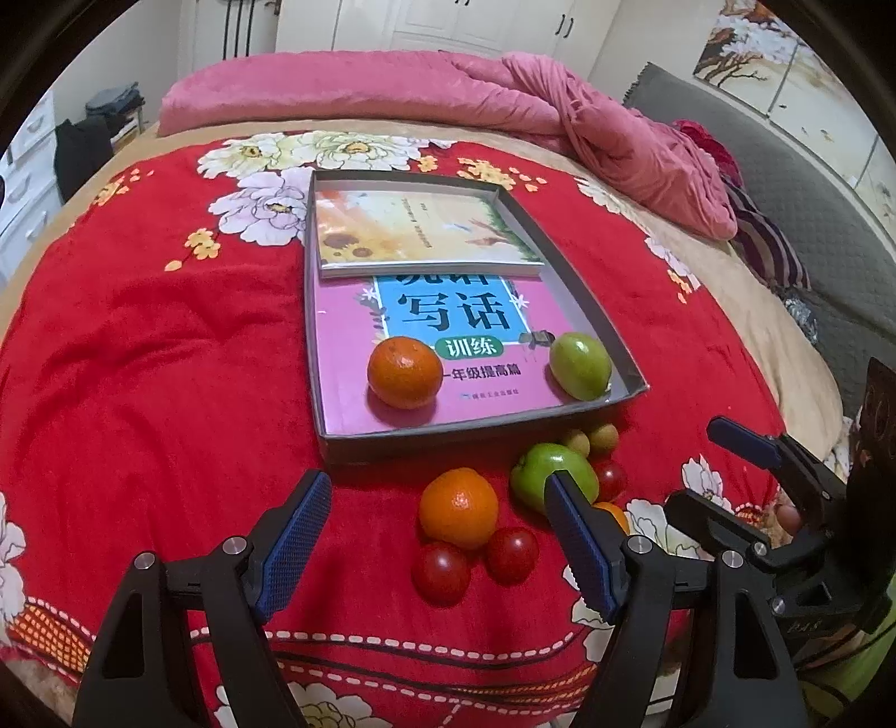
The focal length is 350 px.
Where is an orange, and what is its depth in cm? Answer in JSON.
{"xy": [458, 507], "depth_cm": 15.5}
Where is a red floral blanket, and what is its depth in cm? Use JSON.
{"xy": [157, 400], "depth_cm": 16.3}
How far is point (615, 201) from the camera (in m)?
0.50
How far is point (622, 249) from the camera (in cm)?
38.7
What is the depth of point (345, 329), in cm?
22.3
